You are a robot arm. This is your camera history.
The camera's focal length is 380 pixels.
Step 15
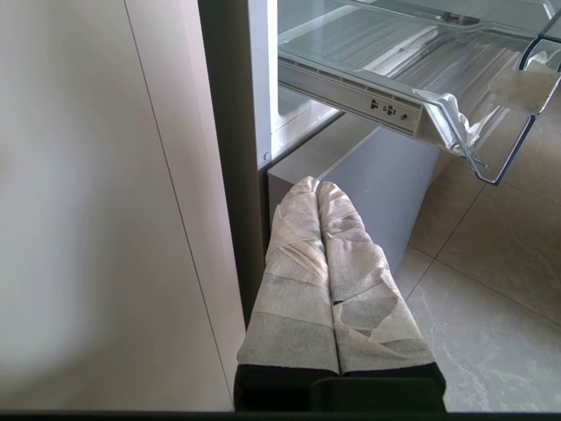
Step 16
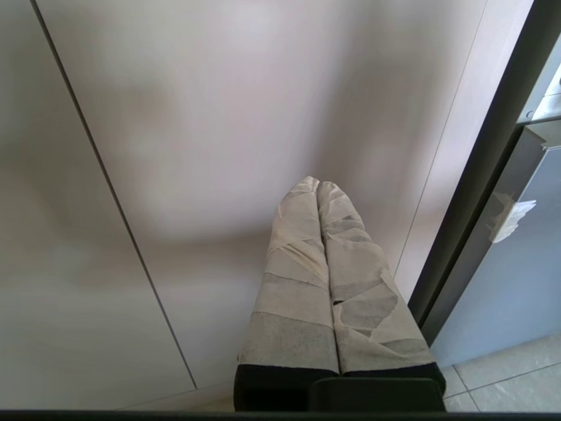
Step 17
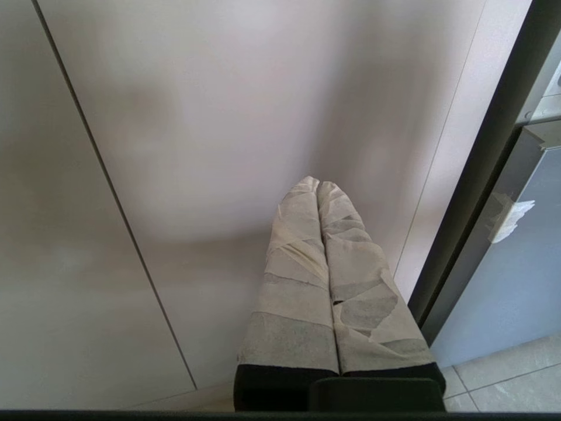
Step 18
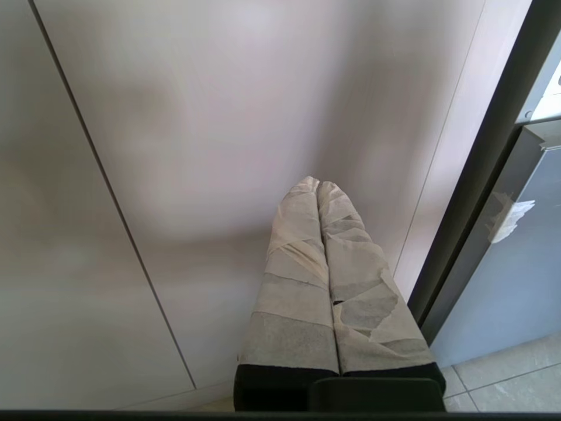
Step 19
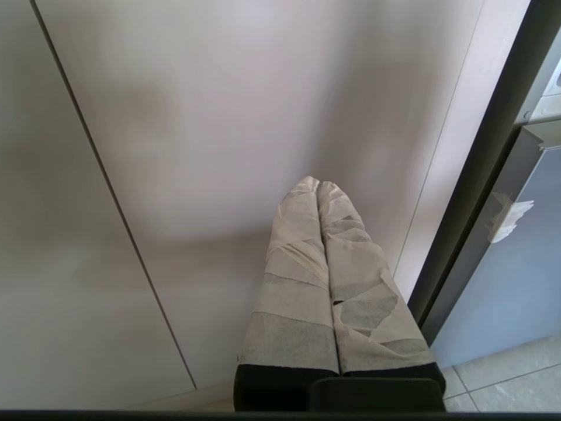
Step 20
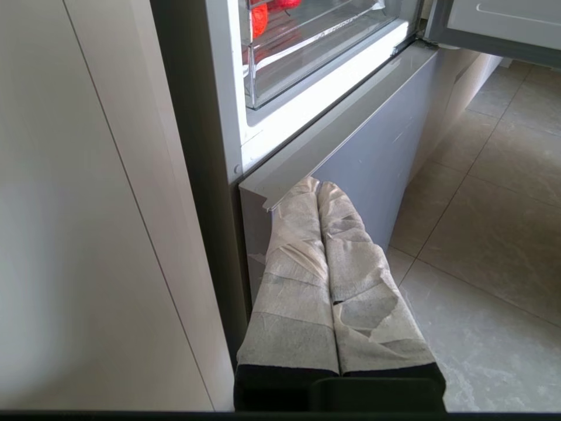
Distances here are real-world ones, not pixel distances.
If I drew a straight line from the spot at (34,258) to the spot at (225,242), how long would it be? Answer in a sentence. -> As the crow flies, the spot at (34,258) to the spot at (225,242) is 243 millimeters.
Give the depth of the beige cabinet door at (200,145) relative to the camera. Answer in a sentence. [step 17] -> The beige cabinet door at (200,145) has a depth from the camera of 443 millimeters.
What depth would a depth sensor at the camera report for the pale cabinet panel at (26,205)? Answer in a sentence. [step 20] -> In camera coordinates, the pale cabinet panel at (26,205) has a depth of 269 millimeters.
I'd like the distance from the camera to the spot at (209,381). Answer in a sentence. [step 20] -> The camera's distance to the spot at (209,381) comes out to 678 millimeters.
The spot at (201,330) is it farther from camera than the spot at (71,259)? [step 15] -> Yes.
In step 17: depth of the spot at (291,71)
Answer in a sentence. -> Measured from the camera, the spot at (291,71) is 411 millimeters away.
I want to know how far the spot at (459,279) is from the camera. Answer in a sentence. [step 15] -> Seen from the camera, the spot at (459,279) lies at a depth of 1285 millimeters.
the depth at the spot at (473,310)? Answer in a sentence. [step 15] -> Along the camera's viewing axis, the spot at (473,310) is 1207 millimeters out.
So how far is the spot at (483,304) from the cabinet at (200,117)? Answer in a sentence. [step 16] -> distance from the spot at (483,304) to the cabinet at (200,117) is roughly 712 millimeters
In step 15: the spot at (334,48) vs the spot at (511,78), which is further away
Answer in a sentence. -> Given the spot at (334,48) and the spot at (511,78), the farther one from the lens is the spot at (334,48).
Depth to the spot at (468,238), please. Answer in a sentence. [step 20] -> The distance from the camera to the spot at (468,238) is 1418 millimeters.
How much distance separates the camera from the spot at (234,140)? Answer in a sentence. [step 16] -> From the lens, the spot at (234,140) is about 449 millimeters away.
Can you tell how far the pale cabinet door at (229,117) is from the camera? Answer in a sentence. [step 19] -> The photo places the pale cabinet door at (229,117) at a depth of 430 millimeters.
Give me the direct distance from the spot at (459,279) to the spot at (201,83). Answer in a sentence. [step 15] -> A string stretched from the spot at (459,279) to the spot at (201,83) would measure 1207 millimeters.
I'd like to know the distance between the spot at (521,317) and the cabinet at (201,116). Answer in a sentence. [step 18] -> Measured point to point, the spot at (521,317) and the cabinet at (201,116) are 917 millimeters apart.
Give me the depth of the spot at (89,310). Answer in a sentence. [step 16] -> The spot at (89,310) lies at roughly 586 millimeters from the camera.
